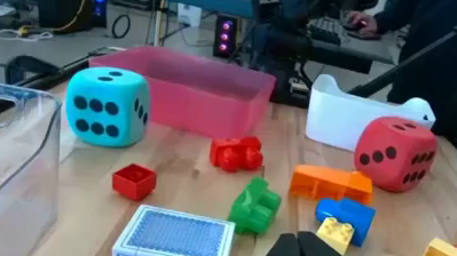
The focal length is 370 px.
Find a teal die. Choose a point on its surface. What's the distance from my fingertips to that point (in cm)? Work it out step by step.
Where the fingertips would meet: pixel (297, 247), depth ≈ 11.0 cm
Teal die: pixel (108, 93), depth ≈ 43.2 cm
Forward = object depth − fingertip depth = 43.2 − 11.0 = 32.2 cm
Right of the fingertips ≈ -19.1 cm
Down from the fingertips ≈ -12.4 cm
Distance = √(forward² + right² + down²) = √(32.2² + (-19.1)² + (-12.4)²) = 39.4 cm
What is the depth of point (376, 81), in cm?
71.4
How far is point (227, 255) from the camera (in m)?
0.31
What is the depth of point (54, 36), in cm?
410.9
